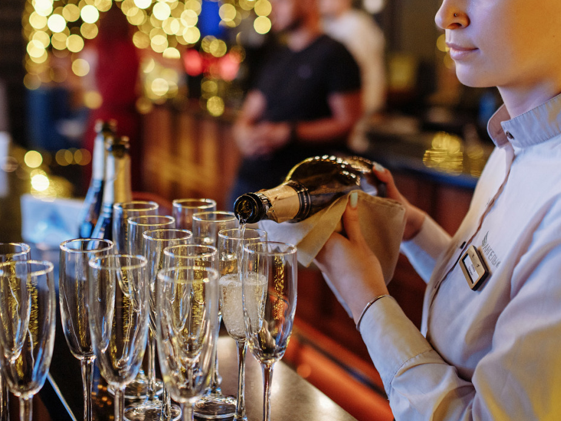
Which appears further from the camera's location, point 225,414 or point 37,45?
point 37,45

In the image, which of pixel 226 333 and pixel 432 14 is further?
pixel 432 14

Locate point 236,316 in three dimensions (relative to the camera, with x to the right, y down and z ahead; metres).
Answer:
(-0.06, 0.14, 1.07)

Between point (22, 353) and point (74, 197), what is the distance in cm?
198

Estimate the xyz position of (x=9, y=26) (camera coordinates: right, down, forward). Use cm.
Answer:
(-281, -190, 801)

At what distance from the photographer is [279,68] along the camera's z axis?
3656 mm

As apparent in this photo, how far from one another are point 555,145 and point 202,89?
571 cm

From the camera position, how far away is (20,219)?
241 cm

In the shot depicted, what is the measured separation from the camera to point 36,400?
5.64ft

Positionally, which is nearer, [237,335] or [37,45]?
[237,335]

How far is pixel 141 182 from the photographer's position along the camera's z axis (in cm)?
454

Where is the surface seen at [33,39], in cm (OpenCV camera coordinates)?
(-260, -180, 816)

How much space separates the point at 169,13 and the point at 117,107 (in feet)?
13.9

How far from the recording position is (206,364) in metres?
0.93

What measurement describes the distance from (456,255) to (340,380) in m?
0.38

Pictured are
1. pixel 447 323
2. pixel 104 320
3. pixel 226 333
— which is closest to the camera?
pixel 104 320

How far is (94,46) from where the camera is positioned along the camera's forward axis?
4.71 metres

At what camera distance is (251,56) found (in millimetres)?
6199

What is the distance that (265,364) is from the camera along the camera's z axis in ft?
3.51

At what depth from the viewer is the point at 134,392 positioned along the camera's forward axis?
126cm

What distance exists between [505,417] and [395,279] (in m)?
2.32

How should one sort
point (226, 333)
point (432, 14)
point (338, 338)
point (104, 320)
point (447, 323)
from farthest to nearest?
point (432, 14) > point (338, 338) > point (226, 333) > point (447, 323) > point (104, 320)

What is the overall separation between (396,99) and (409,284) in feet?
13.4
